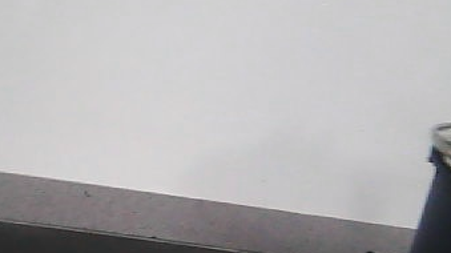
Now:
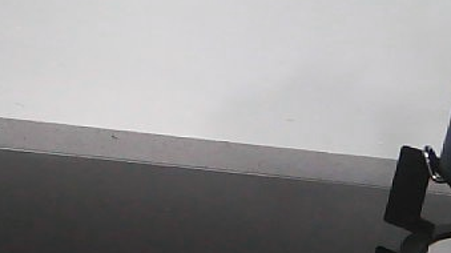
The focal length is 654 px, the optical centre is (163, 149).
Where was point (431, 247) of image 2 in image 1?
out of view
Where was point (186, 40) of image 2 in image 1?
[164, 101]
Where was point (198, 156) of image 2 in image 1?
[171, 220]
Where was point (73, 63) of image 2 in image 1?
[49, 119]
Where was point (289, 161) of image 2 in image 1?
[260, 227]
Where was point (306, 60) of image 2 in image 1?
[282, 125]
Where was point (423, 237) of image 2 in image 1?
out of view
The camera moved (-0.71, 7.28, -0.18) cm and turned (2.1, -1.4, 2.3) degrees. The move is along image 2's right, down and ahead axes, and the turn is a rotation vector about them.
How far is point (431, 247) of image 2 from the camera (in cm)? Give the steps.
Match in image 1: out of view, so can't triangulate
Depth by eye ≈ 38.3 cm
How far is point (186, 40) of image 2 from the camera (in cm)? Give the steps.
Match in image 1: (164, 101)
Lens distortion: small
Without the rotation = (164, 101) rotated by (-2.1, 1.4, -2.3) degrees = (179, 125)
Parallax in y = 125 - 40 = 85 px
Pixels from centre = 125 - 149 = -24 px
Depth = (focal length × move down - pixels from centre × move ahead) / parallax = (654 × 7.28 - (-24) × (-0.18)) / 85 = (4761.12 - 4.32) / 85 = 4756.8 / 85 = 56.0 cm
